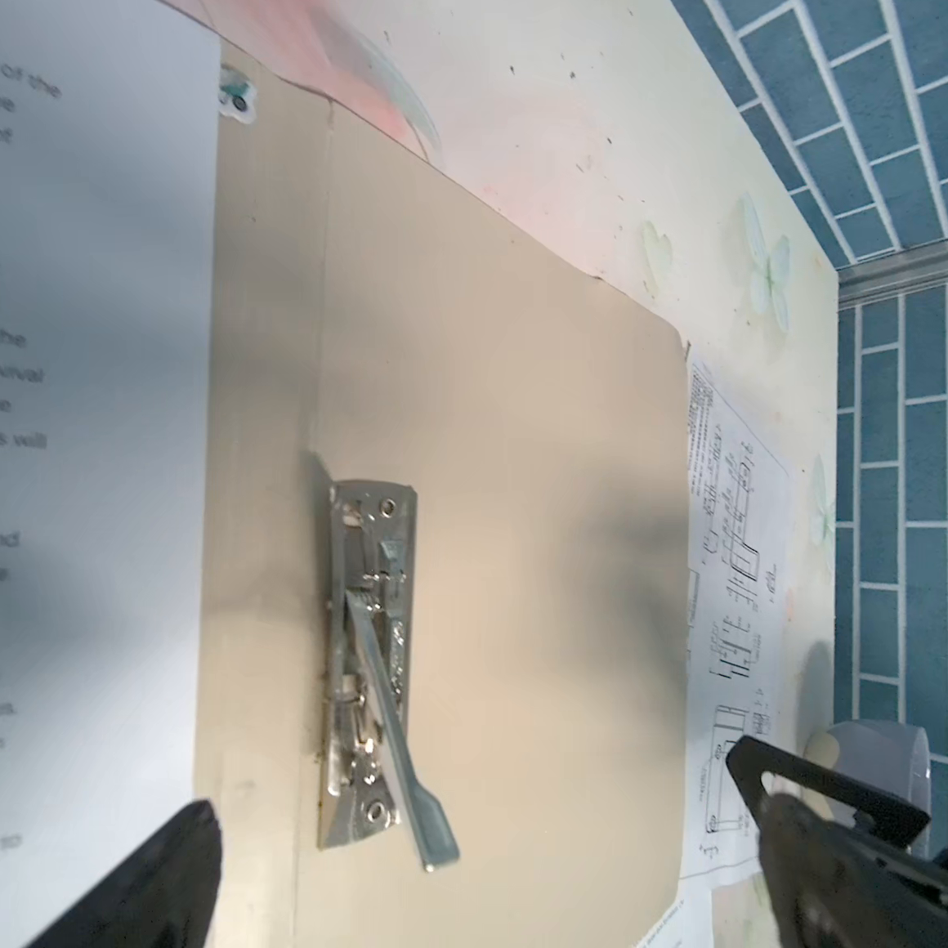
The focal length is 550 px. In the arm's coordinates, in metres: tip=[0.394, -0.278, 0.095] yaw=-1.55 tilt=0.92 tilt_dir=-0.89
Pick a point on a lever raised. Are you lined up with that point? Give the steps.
Lever raised: pixel (394, 713)
Where the gripper would land if it went straight down: (272, 713)
Gap right in the image: about 0.024 m
Gap up in the image: about -0.001 m
Image right, in the arm's axes = (cos(yaw), sin(yaw)) = (cos(-1.55), sin(-1.55)) = (0.021, -1.000)
Image up, in the arm's axes = (-sin(yaw), cos(yaw)) = (1.000, 0.021)
Move = gap right * image right + gap up * image up = 0.024 * (0.021, -1.000) + (-0.001) * (1.000, 0.021) = (0.000, -0.024) m
Goal = tip + move = (0.394, -0.278) + (0.000, -0.024) = (0.394, -0.302) m
Length of the move = sqrt(0.000^2 + (-0.024)^2) = 0.024 m
Lined up (within 0.02 m)? 0.024 >= 0.02, so no
